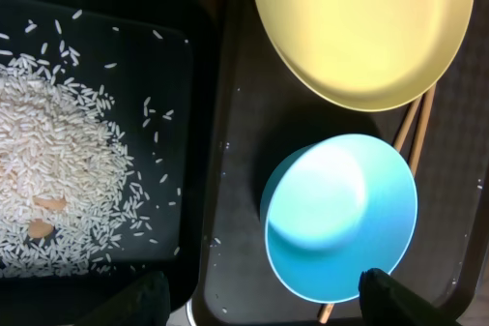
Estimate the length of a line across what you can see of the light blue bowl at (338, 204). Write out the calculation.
Physical span ≈ 11.7 cm
Opposite edges: (265, 244), (416, 193)
Span in the image = √((416 − 265)² + (244 − 193)²) = 159 px
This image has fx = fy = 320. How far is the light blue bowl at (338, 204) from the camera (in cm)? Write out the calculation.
Distance = focal length × physical span ÷ span in the image = 320 × 11.7 ÷ 159 = 23.5 cm
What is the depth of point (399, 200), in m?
0.240
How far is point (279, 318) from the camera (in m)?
0.268
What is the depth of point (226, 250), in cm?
24.0
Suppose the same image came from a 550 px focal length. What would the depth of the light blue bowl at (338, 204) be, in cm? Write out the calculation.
Distance = focal length × physical span ÷ span in the image = 550 × 11.7 ÷ 159 = 40.5 cm
